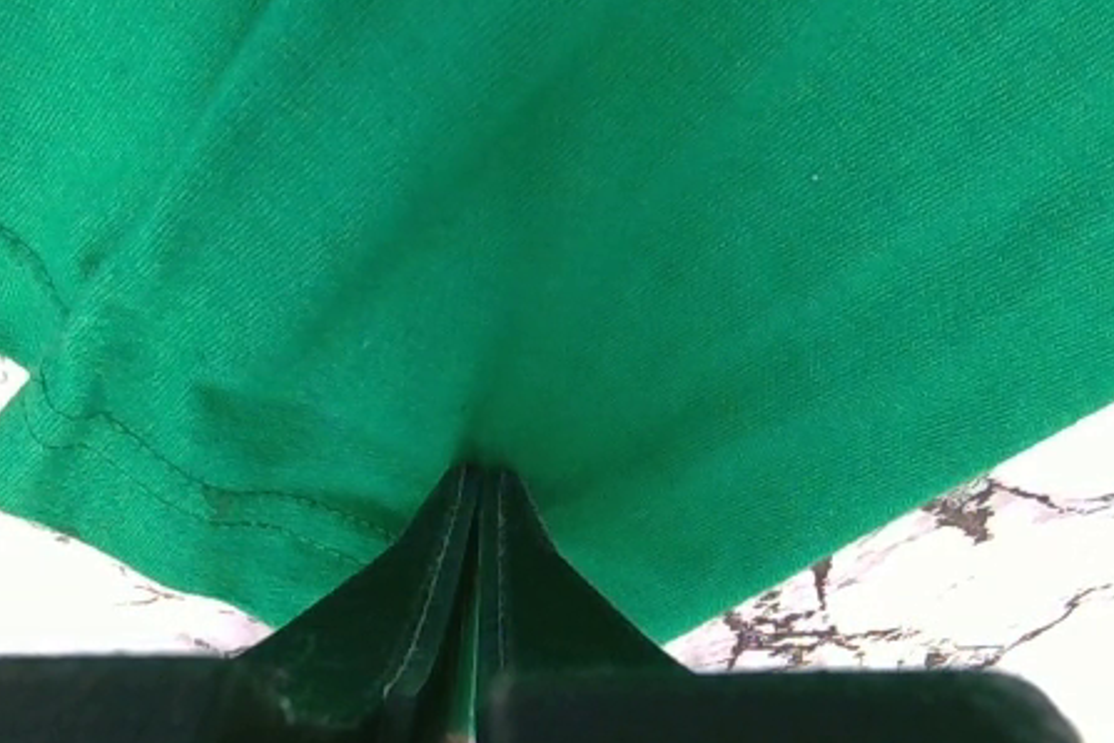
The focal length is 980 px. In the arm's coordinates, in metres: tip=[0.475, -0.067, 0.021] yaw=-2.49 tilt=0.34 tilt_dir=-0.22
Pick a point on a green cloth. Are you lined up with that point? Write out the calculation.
Green cloth: pixel (721, 145)
Spot straight below the gripper: (483, 491)
Error right in the image ~ 0.030 m
Error up in the image ~ 0.059 m
Image right, in the arm's axes = (cos(yaw), sin(yaw)) = (cos(-2.49), sin(-2.49)) = (-0.795, -0.606)
Image up, in the arm's axes = (-sin(yaw), cos(yaw)) = (0.606, -0.795)
Move = error right * image right + error up * image up = 0.030 * (-0.795, -0.606) + 0.059 * (0.606, -0.795) = (0.012, -0.065) m
Goal = tip + move = (0.475, -0.067) + (0.012, -0.065) = (0.487, -0.132) m
Length of the move = sqrt(0.012**2 + (-0.065)**2) = 0.066 m
Lined up (within 0.02 m)? 0.066 >= 0.02, so no
